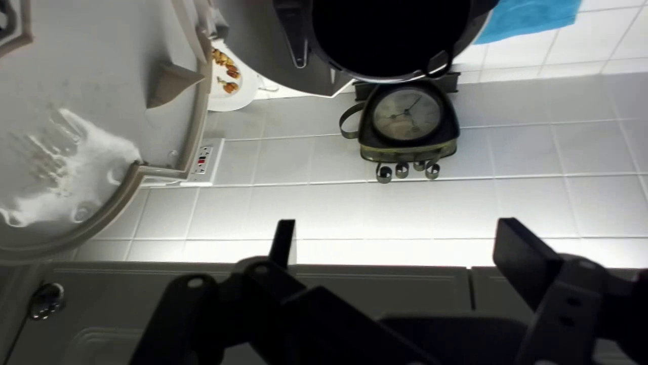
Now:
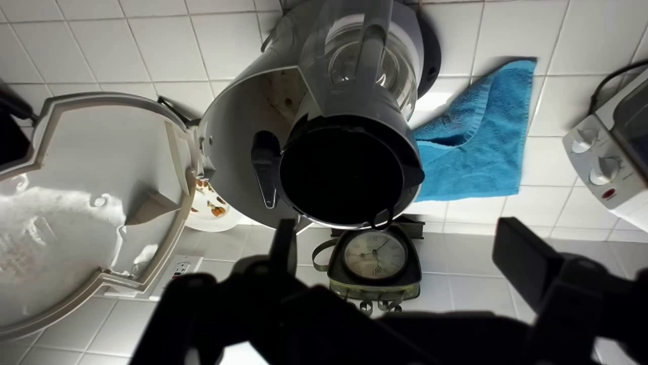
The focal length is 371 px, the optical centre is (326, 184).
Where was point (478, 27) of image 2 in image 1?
out of view
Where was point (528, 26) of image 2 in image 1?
out of view
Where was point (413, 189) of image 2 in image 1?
[478, 19]
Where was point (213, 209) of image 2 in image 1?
[225, 85]
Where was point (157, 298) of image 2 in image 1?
[188, 183]
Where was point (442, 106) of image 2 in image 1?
out of view
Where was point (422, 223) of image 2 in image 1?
[457, 74]
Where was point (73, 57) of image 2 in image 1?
out of view
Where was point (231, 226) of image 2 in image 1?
[247, 103]
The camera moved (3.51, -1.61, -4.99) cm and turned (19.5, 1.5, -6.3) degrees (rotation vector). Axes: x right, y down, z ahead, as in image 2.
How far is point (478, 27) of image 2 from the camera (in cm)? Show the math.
Match in image 1: out of view, so can't triangulate
Depth ≈ 54.3 cm
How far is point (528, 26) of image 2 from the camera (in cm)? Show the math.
Match in image 1: out of view, so can't triangulate
Depth ≈ 53.4 cm
